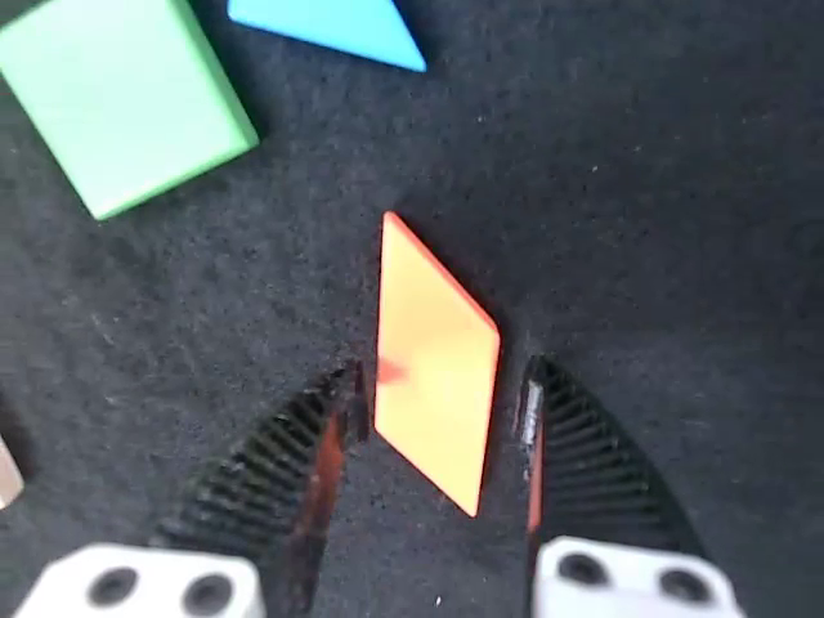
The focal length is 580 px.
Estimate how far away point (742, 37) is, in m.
0.10
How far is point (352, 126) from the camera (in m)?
0.11
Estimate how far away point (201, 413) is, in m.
0.14
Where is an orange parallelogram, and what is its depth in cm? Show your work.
Location: (433, 322)
Endpoints: (377, 361), (497, 367)
Apparent span = √((497 − 377)² + (367 − 361)²) = 120 px
True span ≈ 2.6 cm
Distance = focal length × true span ÷ apparent span = 580 × 2.6 ÷ 120 = 12.6 cm
